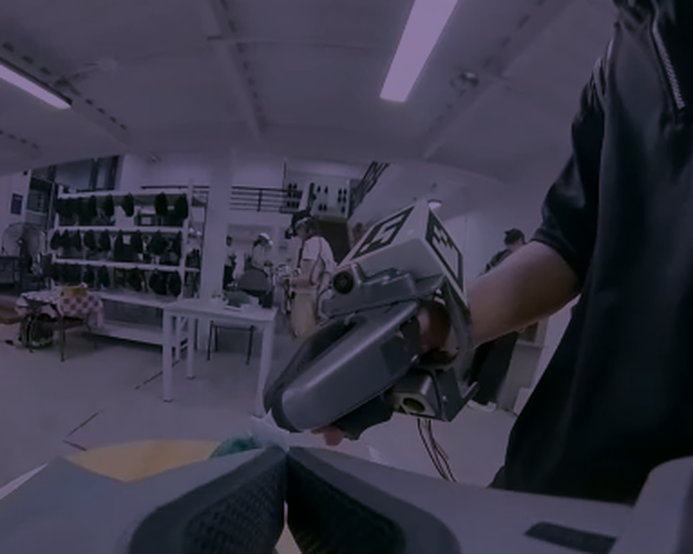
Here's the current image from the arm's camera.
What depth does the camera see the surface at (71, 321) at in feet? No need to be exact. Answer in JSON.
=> {"estimate_ft": 7}
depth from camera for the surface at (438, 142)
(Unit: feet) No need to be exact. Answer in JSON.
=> {"estimate_ft": 10}
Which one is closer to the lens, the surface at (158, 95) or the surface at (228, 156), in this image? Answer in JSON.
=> {"estimate": "surface at (158, 95)"}
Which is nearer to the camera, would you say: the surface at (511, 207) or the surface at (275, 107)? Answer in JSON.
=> {"estimate": "surface at (275, 107)"}
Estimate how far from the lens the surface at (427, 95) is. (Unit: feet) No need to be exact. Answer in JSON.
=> {"estimate_ft": 9}
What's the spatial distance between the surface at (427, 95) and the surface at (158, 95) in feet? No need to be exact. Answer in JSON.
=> {"estimate_ft": 9}
